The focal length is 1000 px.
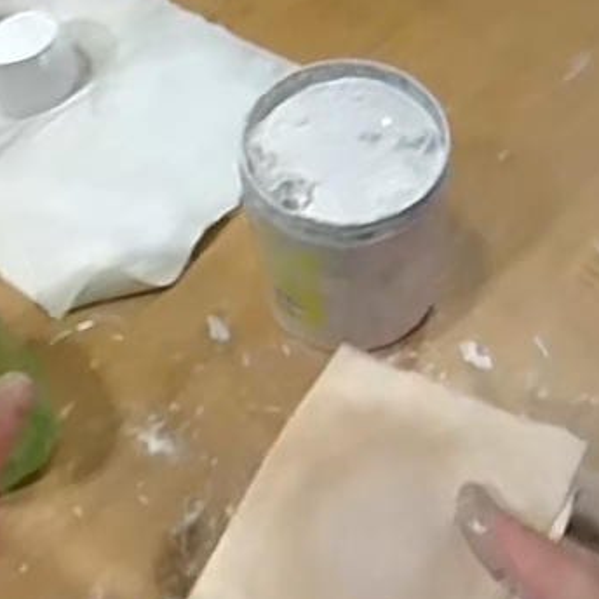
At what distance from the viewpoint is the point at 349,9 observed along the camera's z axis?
25.96 inches

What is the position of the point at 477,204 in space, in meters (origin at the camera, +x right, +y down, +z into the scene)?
(0.106, -0.056, 0.591)

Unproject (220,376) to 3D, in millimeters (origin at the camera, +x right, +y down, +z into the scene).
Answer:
(-42, 41, 533)

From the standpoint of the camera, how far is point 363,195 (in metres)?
0.46

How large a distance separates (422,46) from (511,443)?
0.35 m

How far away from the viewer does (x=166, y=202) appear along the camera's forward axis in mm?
585

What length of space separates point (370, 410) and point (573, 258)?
0.22 m

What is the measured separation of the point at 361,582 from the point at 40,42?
0.39 metres

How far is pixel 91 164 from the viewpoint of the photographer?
0.60m

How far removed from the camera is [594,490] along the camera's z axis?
46.4 cm

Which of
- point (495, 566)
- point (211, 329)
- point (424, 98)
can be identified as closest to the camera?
point (495, 566)

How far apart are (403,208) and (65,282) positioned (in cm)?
22.3

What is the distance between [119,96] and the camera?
622 mm

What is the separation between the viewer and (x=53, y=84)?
613 millimetres

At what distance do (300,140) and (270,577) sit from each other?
20.8 cm

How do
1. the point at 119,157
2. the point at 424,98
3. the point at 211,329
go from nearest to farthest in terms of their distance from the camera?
the point at 424,98 < the point at 211,329 < the point at 119,157

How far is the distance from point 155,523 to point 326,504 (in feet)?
0.51

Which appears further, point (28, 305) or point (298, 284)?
point (28, 305)

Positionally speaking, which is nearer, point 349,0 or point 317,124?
point 317,124

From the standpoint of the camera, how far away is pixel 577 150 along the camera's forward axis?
0.59m

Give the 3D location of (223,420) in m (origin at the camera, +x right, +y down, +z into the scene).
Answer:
(-0.039, 0.063, 0.518)

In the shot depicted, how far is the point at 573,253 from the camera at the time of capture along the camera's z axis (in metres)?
0.56

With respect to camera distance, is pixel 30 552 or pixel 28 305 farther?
pixel 28 305
